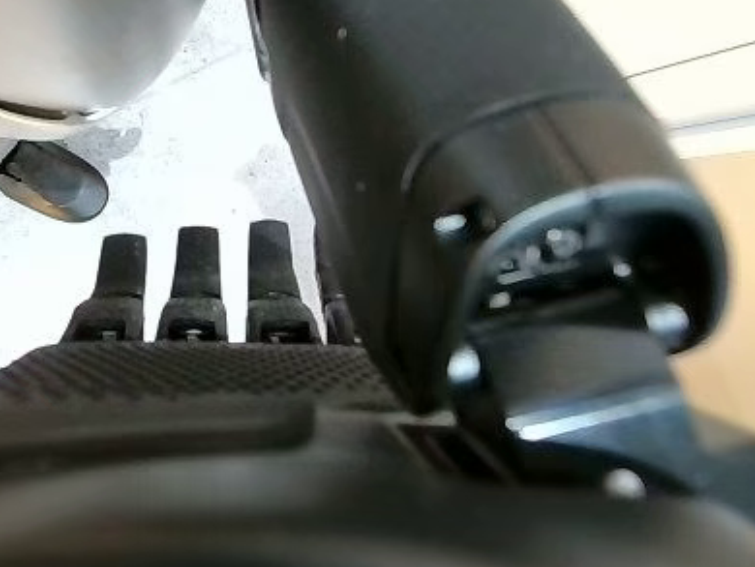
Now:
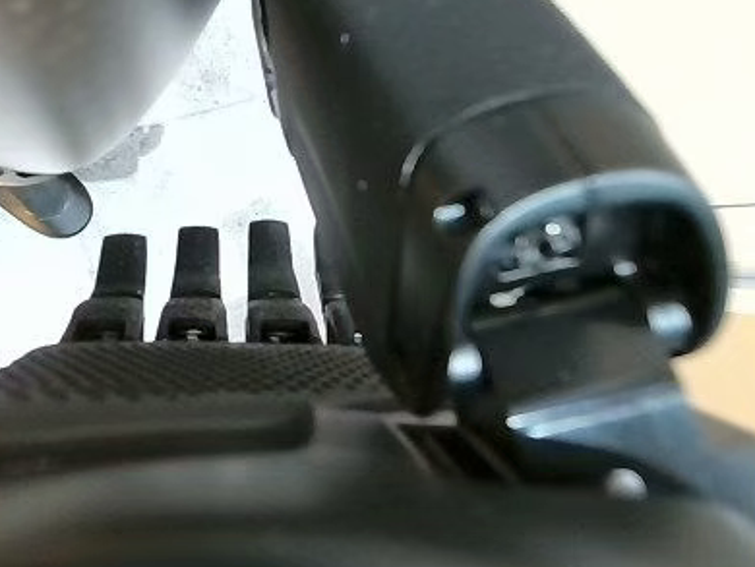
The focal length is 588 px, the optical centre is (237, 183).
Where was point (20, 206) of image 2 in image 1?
[37, 197]
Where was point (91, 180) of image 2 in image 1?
[101, 160]
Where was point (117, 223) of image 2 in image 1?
[134, 197]
